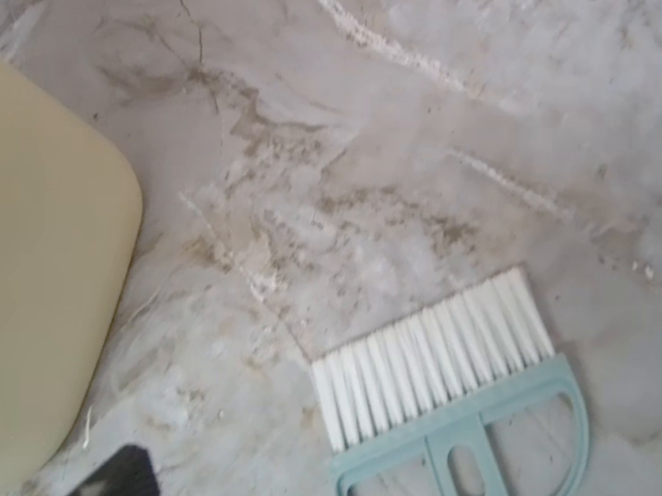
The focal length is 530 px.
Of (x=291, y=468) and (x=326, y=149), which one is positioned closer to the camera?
(x=291, y=468)

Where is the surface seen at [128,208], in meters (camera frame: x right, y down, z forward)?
(-0.109, -0.022, 0.316)

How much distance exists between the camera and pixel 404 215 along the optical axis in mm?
266

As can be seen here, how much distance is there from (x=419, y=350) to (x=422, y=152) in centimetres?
9.4

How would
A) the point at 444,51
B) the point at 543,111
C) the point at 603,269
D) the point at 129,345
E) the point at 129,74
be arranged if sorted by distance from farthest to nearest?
the point at 129,74
the point at 129,345
the point at 444,51
the point at 543,111
the point at 603,269

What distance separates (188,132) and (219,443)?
0.549 feet

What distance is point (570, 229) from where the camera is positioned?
9.08 inches

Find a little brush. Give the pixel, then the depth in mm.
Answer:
(439, 380), 235 mm

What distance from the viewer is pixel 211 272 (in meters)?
0.300

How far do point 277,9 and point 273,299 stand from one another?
0.180 meters

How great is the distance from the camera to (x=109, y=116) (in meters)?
0.369

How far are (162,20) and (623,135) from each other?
0.311 m

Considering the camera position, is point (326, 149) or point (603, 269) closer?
point (603, 269)

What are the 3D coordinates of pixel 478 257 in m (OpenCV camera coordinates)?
(0.070, 0.004, 0.245)

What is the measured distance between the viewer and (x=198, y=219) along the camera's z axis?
314 millimetres

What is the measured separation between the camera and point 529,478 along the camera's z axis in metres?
0.214

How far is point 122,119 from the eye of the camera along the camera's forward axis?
0.363 m

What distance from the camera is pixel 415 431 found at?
0.764ft
